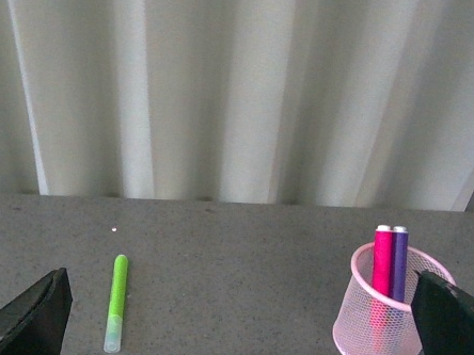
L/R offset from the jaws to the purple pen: right by 171 mm
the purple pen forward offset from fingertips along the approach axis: 219 mm
